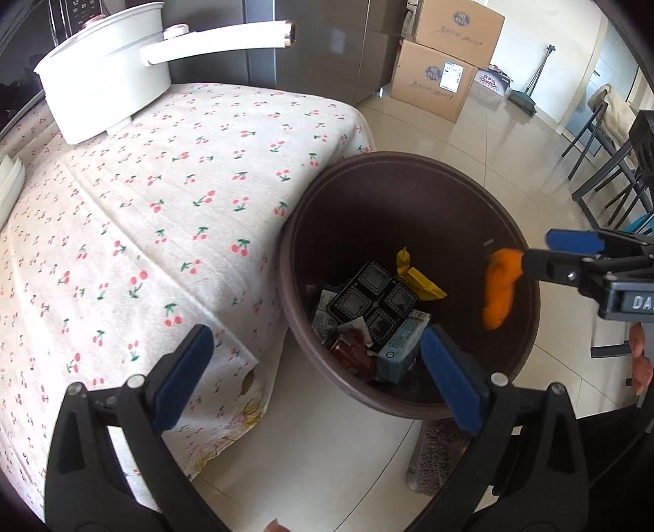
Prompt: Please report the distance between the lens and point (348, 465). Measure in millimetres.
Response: 323 millimetres

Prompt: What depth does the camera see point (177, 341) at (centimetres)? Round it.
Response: 12 centimetres

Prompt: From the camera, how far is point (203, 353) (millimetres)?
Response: 95 millimetres

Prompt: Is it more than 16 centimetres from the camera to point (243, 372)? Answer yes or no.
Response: yes

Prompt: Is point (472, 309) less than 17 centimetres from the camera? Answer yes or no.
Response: no

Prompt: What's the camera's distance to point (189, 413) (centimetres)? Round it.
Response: 13 centimetres

